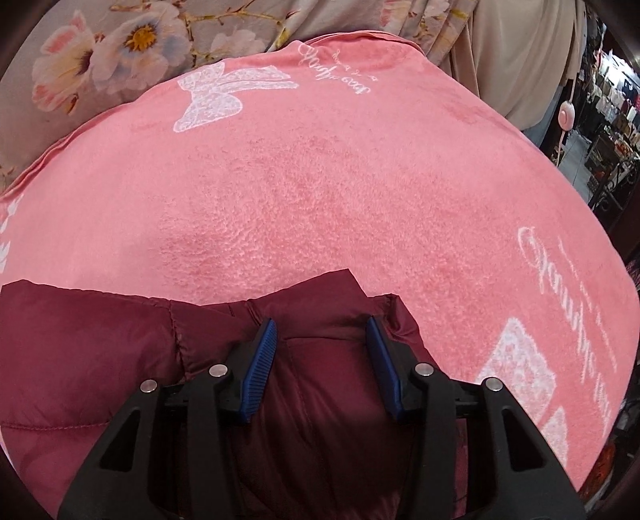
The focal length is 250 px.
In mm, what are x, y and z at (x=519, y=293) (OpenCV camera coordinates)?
(172, 29, 160)

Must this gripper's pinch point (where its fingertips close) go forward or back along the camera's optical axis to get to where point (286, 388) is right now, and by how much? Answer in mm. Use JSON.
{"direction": "back", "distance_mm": 22}

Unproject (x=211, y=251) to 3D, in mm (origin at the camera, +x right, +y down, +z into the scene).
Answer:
(-83, -7, 176)

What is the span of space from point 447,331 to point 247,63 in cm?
58.5

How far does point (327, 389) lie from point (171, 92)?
55.4 cm

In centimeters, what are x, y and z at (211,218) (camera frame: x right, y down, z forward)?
(-9.2, -3.5, 19.2)

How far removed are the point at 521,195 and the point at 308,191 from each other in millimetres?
265

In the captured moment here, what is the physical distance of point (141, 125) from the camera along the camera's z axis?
287mm

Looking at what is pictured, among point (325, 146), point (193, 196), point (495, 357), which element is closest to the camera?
point (495, 357)

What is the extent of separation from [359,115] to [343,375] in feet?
1.003

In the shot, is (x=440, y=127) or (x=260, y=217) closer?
(x=260, y=217)

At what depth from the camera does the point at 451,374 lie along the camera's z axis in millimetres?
132

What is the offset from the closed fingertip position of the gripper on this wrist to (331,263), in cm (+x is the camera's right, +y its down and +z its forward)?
(0.9, -3.2, 4.1)

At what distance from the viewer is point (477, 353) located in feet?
0.453

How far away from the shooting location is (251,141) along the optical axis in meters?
0.249

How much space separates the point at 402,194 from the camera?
210 mm

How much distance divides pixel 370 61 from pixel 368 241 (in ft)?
1.687

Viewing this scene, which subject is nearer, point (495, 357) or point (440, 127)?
point (495, 357)

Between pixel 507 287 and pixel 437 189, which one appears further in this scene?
pixel 437 189

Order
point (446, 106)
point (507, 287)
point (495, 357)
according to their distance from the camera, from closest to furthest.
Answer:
point (495, 357) → point (507, 287) → point (446, 106)

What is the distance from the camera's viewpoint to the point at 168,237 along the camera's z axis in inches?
7.18

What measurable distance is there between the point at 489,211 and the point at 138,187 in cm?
38.4

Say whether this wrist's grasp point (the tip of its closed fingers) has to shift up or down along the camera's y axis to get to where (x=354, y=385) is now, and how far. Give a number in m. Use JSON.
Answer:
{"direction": "down", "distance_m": 0.025}

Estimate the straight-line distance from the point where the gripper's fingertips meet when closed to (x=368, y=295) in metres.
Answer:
0.045

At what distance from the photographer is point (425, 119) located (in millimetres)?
294

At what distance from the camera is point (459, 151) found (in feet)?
0.845

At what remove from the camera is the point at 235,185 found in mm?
212
